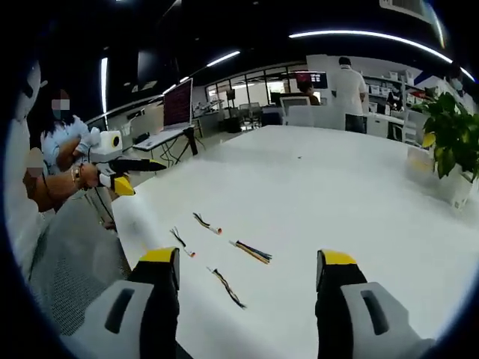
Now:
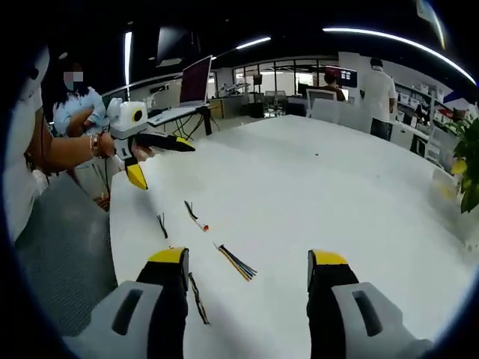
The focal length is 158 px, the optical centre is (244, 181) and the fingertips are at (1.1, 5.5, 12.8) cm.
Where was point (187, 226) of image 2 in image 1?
[201, 233]
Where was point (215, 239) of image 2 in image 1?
[230, 239]
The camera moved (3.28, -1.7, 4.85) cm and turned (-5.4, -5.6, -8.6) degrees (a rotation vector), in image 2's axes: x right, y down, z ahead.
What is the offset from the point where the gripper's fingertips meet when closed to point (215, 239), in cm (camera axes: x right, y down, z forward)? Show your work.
Same point in image 1: (230, 239)
Lens distortion: small
Without the rotation = (230, 239) rotated by (5.4, 5.6, 8.6) degrees = (238, 221)
Parallax in x = 238 - 215 = 23 px
Pixels from centre = 238 - 244 = -6 px
Depth = (focal length * move right - pixels from centre * move ahead) / parallax = (158 * 3.28 - (-6) * 4.85) / 23 = (518.24 - (-29.1)) / 23 = 547.34 / 23 = 23.8 cm
Right of the camera ≈ -4.7 cm
Down from the camera ≈ 9.4 cm
From the fingertips = (right, down, depth) - fingertips = (-4.7, 9.4, 23.8) - (1.1, 5.5, 12.8) = (-5.8, 3.9, 11.0) cm
Between the fingers? no
